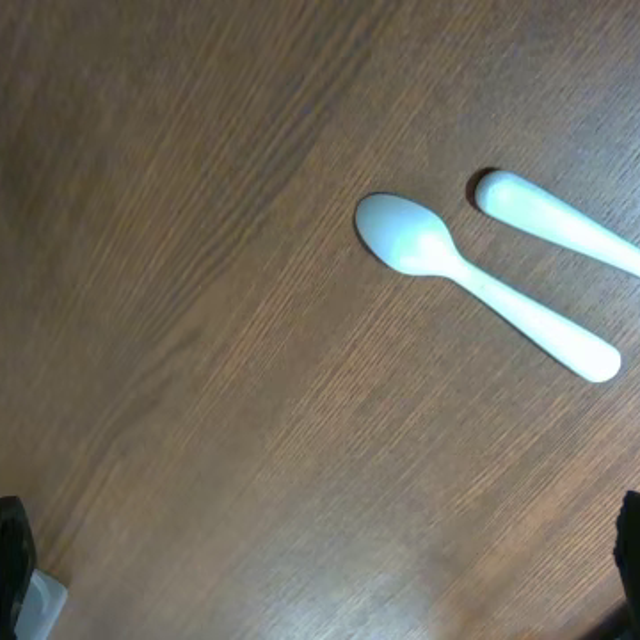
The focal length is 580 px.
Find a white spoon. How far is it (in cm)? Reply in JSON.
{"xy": [404, 232], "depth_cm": 28.2}
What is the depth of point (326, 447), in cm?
34.0
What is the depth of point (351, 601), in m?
0.379
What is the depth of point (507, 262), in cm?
29.2
